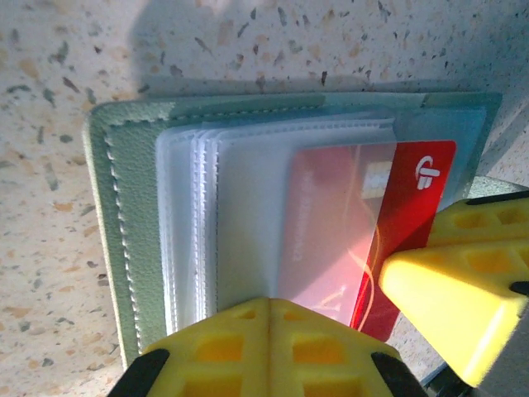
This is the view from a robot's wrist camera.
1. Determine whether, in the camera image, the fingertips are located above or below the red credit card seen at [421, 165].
In the camera image, the fingertips are below the red credit card seen at [421, 165].
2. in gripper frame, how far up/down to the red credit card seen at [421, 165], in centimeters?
Go 3.9 cm up.
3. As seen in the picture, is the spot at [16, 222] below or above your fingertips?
In the picture, the spot at [16, 222] is above the fingertips.
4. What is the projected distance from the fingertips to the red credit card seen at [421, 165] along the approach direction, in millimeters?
20 mm from the fingertips.
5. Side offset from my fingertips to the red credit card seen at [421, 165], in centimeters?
That's 4.4 cm to the right.
